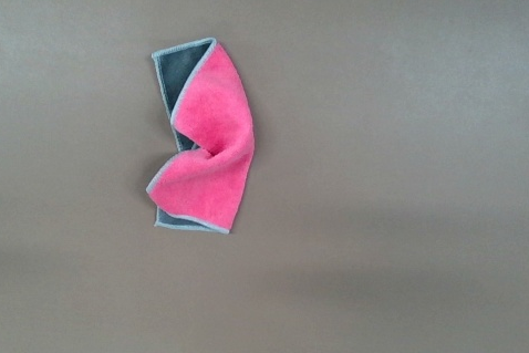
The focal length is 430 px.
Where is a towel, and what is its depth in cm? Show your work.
Location: (196, 189)
Edges: (198, 229), (205, 39)
Size in the image = √((205 - 198)² + (229 - 39)²) = 190 px
Real size ≈ 23.5 cm
Depth = focal length · real size / size in the image = 430 · 23.5 / 190 = 53.2 cm
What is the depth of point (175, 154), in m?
0.543
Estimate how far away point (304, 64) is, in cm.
51.7
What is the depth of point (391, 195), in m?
0.554
